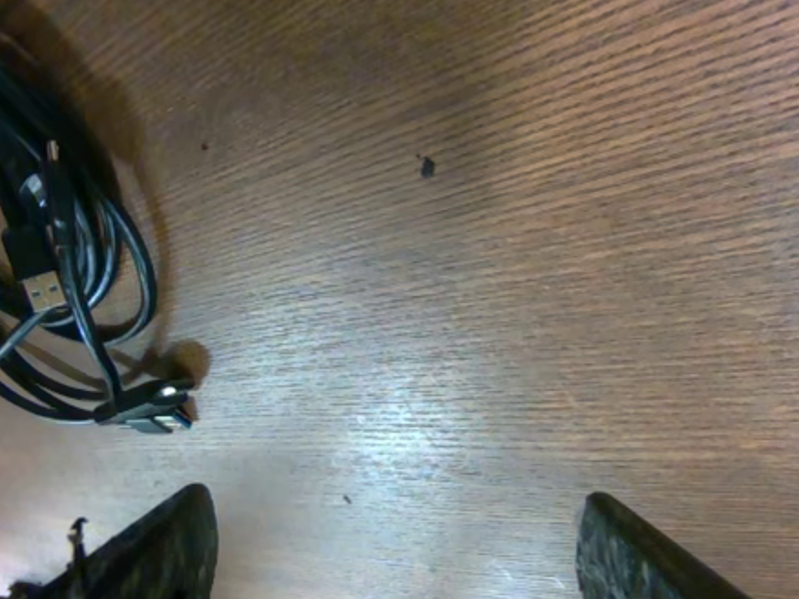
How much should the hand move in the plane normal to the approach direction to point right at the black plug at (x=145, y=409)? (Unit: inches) 4.6 inches left, then 3.3 inches down
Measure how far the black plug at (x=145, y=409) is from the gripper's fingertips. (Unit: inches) 8.1 inches
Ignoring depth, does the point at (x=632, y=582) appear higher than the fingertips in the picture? no
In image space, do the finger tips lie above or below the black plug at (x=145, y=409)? below
